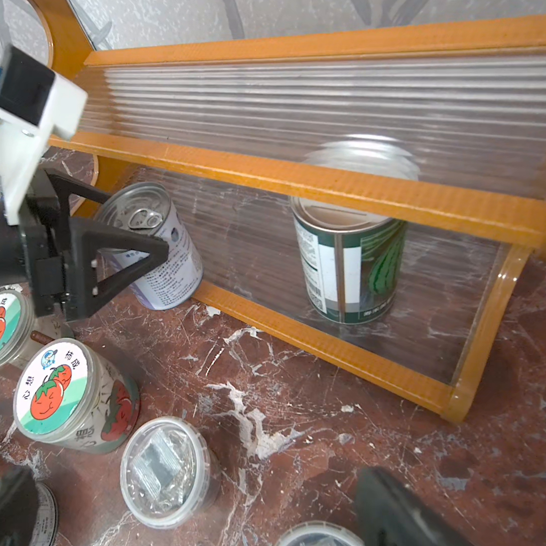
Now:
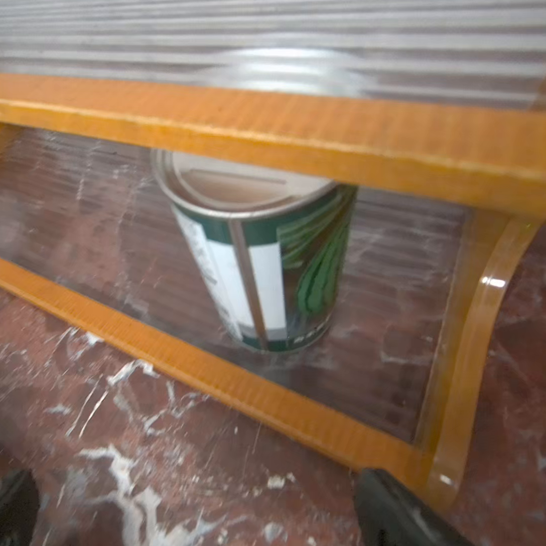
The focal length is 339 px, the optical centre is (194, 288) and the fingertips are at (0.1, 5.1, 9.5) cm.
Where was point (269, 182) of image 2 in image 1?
[357, 214]
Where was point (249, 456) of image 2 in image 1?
[328, 392]
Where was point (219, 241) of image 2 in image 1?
[326, 245]
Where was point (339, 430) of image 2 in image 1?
[393, 372]
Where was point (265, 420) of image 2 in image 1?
[341, 364]
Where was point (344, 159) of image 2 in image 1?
[397, 209]
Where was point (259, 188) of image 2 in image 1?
[351, 217]
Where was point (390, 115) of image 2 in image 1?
[420, 189]
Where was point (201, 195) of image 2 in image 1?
[317, 220]
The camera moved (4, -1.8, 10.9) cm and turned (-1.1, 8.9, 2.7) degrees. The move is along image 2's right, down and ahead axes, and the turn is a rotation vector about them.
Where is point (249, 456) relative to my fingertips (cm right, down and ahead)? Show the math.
Same point in image 1: (328, 392)
Lens distortion: small
Corrected for the turn = (328, 392) rotated by (1.1, -8.9, -2.7) degrees = (274, 375)
Disparity in y = 375 − 456 = -81 px
Pixels from centre = 375 − 288 = 87 px
Depth = (focal length × move down − pixels from centre × move ahead) ÷ disparity = (339 × (-1.8) − 87 × 10.9) ÷ (-81) = (-610.2 − 948.3) ÷ (-81) = -1558.5 ÷ (-81) = 19.2 cm
Right of the camera ≈ 3.1 cm
Down from the camera ≈ 8.9 cm
From the fingertips = (right, down, depth) − fingertips = (3.1, 8.9, 19.2) − (0.1, 5.1, 9.5) = (3.0, 3.8, 9.7) cm
Would closing now pinch that exact spot? no
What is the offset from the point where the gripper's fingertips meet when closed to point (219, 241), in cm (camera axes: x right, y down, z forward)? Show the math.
Same point in image 1: (326, 245)
Lens distortion: small
Corrected for the turn = (326, 245) rotated by (1.1, -8.9, -2.7) degrees = (266, 236)
Disparity in x = 266 − 219 = 47 px
Pixels from centre = 266 − 194 = 72 px
Depth = (focal length × move right − pixels from centre × move ahead) ÷ disparity = (339 × 4 − 72 × 10.9) ÷ 47 = (1356 − 784.8) ÷ 47 = 571.2 ÷ 47 = 12.2 cm
Right of the camera = (x − centre x) × depth ÷ focal length = (219 − 194) × 12.2 ÷ 339 = 0.9 cm
Down from the camera = (y − centre y) × depth ÷ focal length = (241 − 288) × 12.2 ÷ 339 = -1.7 cm
From the fingertips = (right, down, depth) − fingertips = (0.9, -1.7, 12.2) − (0.1, 5.1, 9.5) = (0.8, -6.8, 2.7) cm
Would closing now pinch that exact spot? no
